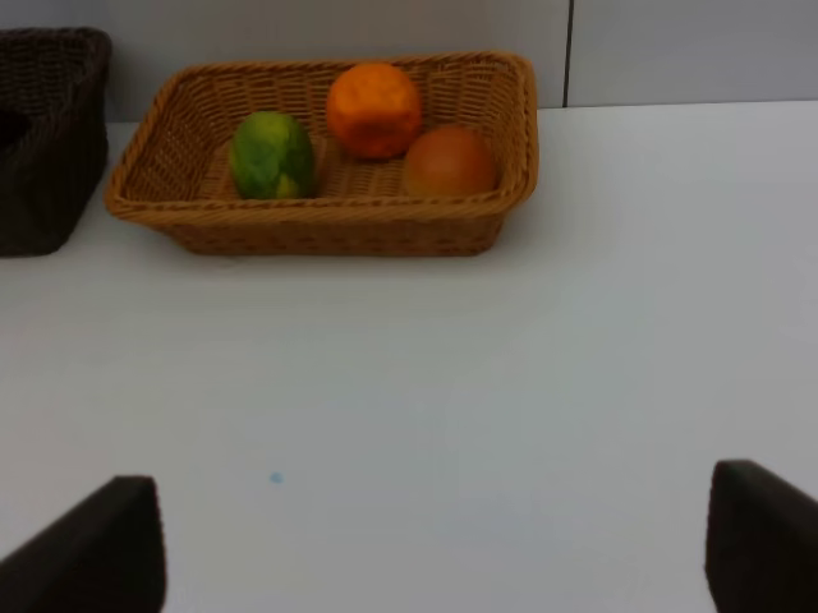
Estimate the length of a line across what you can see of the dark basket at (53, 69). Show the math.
True span ≈ 16.7 cm
Edges: (55, 30), (55, 249)
Span in the image = 249 − 30 = 219 px
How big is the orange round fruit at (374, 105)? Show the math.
True span ≈ 7.1 cm
Edges: (374, 63), (374, 158)
Span in the image = 158 − 63 = 95 px
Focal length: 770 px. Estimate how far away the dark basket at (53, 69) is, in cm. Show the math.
Depth = focal length × true span / span in the image = 770 × 16.7 / 219 = 58.7 cm
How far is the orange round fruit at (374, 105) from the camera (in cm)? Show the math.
Depth = focal length × true span / span in the image = 770 × 7.1 / 95 = 57.5 cm
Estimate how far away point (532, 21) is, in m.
0.586
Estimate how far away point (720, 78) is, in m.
0.617
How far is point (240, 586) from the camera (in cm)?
39.3
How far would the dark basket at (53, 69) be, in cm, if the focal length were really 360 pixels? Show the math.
Depth = focal length × true span / span in the image = 360 × 16.7 / 219 = 27.5 cm
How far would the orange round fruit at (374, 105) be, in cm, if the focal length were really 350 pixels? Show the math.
Depth = focal length × true span / span in the image = 350 × 7.1 / 95 = 26.2 cm
